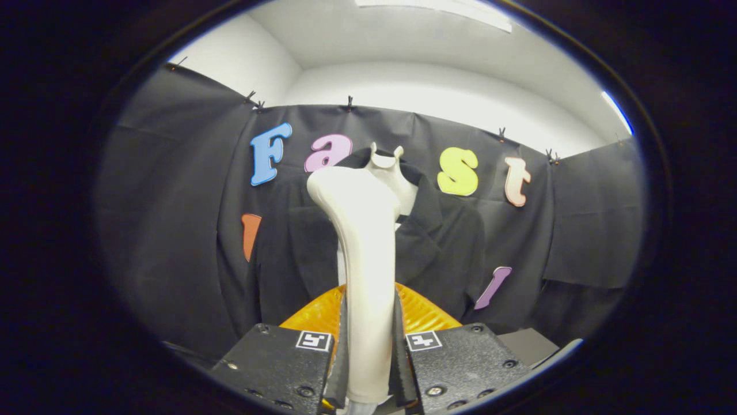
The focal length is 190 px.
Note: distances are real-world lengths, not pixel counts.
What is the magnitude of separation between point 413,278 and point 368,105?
3.129ft

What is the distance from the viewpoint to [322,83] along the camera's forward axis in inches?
35.70

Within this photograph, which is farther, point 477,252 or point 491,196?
point 491,196

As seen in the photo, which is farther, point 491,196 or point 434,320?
point 491,196

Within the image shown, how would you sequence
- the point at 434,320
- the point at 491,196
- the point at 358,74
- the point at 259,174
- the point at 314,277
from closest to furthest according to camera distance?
the point at 434,320 < the point at 314,277 < the point at 491,196 < the point at 259,174 < the point at 358,74

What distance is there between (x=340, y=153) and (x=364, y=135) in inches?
5.93

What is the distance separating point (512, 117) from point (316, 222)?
48.73 inches

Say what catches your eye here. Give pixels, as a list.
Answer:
- bright light panel (443, 8)

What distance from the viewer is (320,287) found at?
25.4 centimetres

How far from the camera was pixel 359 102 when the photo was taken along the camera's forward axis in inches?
32.85

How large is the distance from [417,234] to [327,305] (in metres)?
0.189

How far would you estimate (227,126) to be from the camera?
27.68 inches

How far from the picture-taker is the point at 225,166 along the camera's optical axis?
2.546 ft

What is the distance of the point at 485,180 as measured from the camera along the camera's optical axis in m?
0.720

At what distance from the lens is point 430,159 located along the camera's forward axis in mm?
746

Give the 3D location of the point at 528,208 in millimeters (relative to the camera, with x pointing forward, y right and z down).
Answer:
(698, 763, -35)

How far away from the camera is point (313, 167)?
2.554 feet

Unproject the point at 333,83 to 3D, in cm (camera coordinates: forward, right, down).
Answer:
(89.5, -25.1, -95.8)
